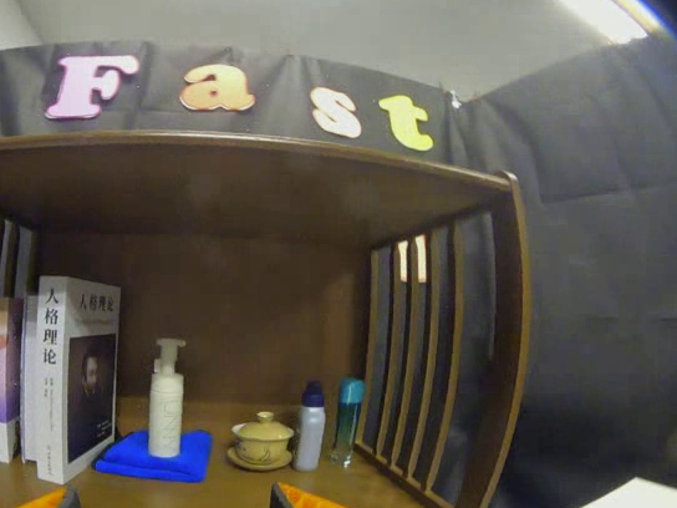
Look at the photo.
[request] Can you tell how far point column 21, row 103 is from the camera (mm)?
[reply] 979 mm
[request] What distance is point column 500, row 428 from the camera at (mm)?
[reply] 322 mm
[request] Range to the wooden cabinet at column 198, row 380 (mm)?
[reply] 549 mm
[request] Which is the more faraway one, point column 392, row 242 or the blue cloth at column 157, row 457?
[reply] point column 392, row 242
[request] I wonder if point column 154, row 301 is further away from the camera than point column 171, row 54. (yes/no)
[reply] no
